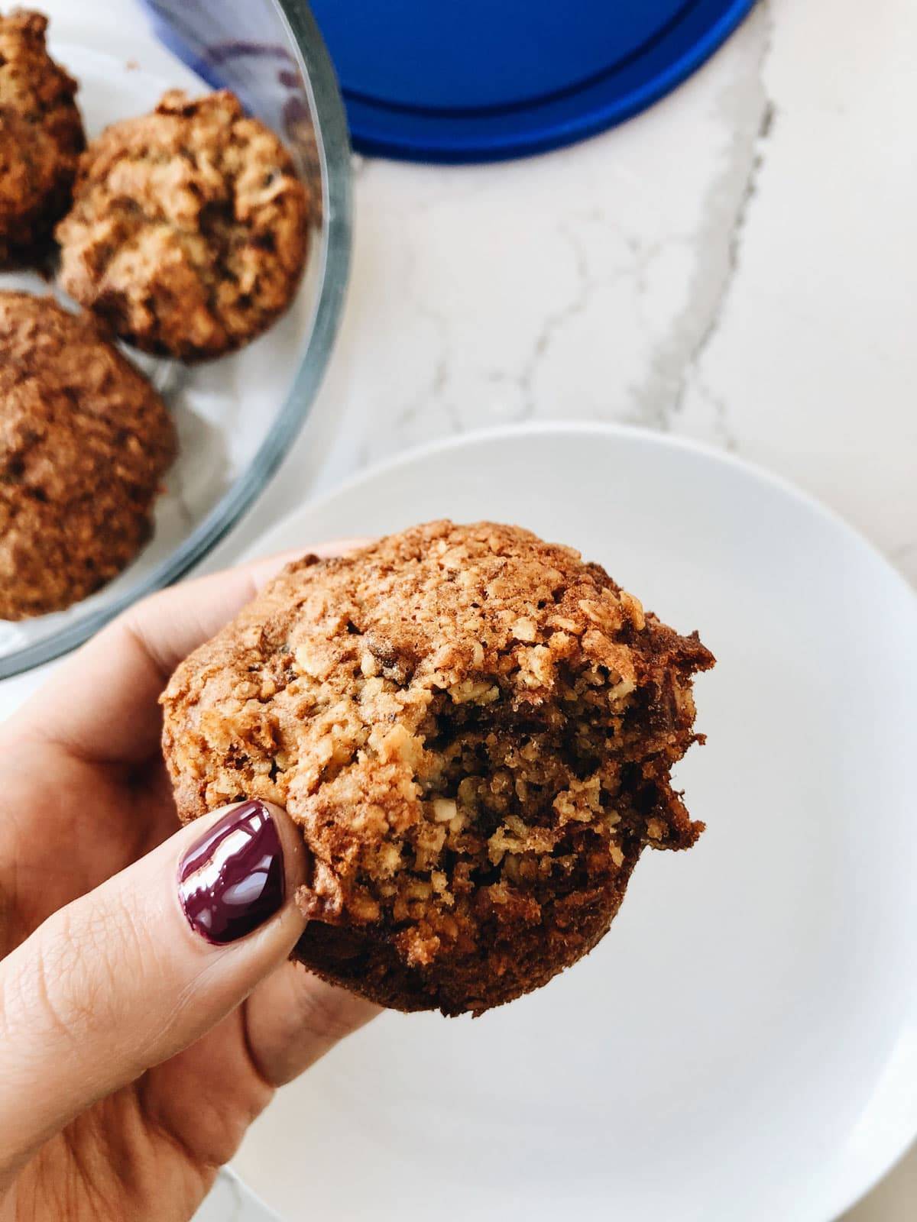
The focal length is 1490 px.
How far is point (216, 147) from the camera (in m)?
0.259
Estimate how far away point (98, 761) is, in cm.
25.1
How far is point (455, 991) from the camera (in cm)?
18.1
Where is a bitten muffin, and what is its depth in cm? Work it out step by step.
Location: (446, 751)
Edges: (177, 674), (696, 830)
Size in the image = sqrt((696 - 177)^2 + (830 - 674)^2) = 542 px
Physical size: about 6.4 cm
Distance = focal length * physical size / size in the image = 1490 * 6.4 / 542 = 17.6 cm
